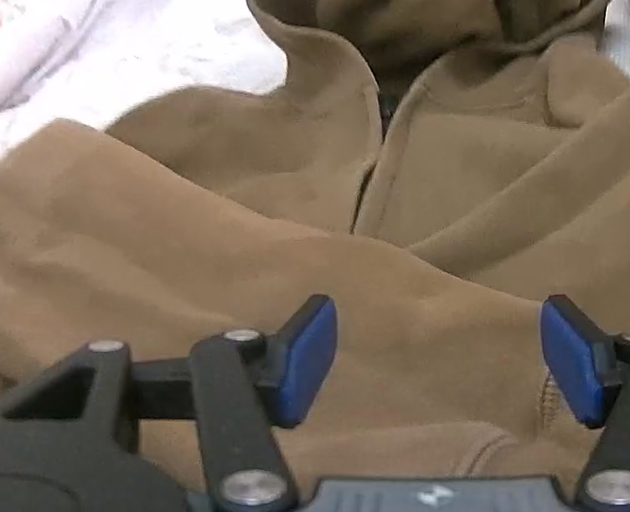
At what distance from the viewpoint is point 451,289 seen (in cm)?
28.3

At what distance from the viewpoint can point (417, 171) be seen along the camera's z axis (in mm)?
368

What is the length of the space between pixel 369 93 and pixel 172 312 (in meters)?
0.232

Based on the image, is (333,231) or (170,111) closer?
(333,231)

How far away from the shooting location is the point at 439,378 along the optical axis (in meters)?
0.254

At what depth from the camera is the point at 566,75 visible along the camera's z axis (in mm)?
399

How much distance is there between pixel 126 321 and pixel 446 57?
30.9 cm

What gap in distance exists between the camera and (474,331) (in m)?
0.261

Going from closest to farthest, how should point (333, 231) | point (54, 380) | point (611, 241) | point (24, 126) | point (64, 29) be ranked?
point (54, 380) < point (611, 241) < point (333, 231) < point (24, 126) < point (64, 29)

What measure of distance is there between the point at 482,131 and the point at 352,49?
15.8cm

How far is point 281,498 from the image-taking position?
6.2 centimetres

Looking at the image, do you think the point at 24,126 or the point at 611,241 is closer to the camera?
the point at 611,241

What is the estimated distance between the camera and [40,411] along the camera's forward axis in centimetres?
8.3

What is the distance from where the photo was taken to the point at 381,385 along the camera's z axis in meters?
0.259

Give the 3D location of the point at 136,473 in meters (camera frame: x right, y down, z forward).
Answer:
(-0.020, 0.024, 0.064)

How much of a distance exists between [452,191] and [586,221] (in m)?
0.095

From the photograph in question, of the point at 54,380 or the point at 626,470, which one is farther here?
the point at 54,380

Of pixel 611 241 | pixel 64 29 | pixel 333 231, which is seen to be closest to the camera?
pixel 611 241

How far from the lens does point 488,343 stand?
25.4 cm

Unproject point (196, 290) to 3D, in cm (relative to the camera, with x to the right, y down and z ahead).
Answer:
(-6.7, 2.0, 34.5)

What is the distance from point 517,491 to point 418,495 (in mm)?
10

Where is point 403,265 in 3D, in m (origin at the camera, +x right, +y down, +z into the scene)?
(0.043, 0.005, 0.303)

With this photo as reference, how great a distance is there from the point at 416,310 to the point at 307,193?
128 millimetres
